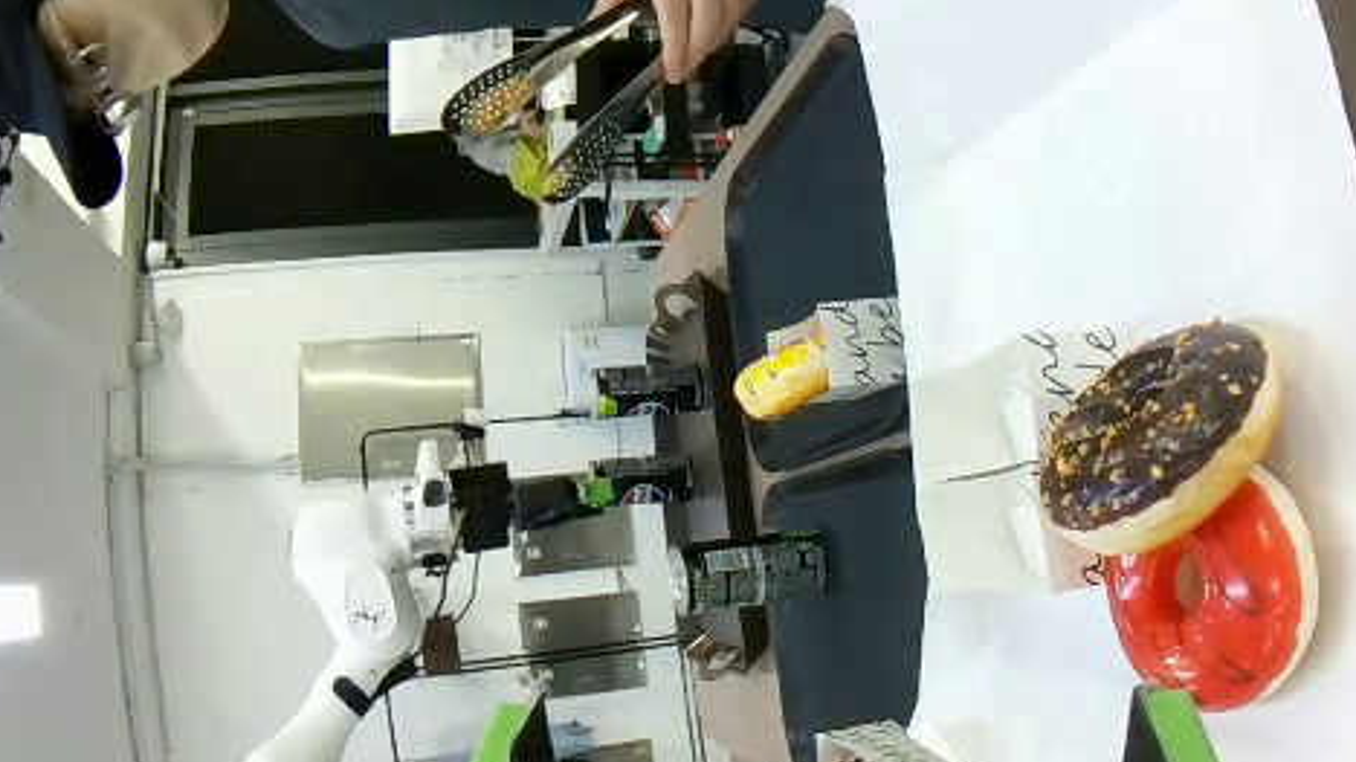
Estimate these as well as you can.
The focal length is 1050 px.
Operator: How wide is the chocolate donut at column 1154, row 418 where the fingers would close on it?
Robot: 9.2 cm
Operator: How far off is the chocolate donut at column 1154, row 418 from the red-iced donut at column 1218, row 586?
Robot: 6.1 cm
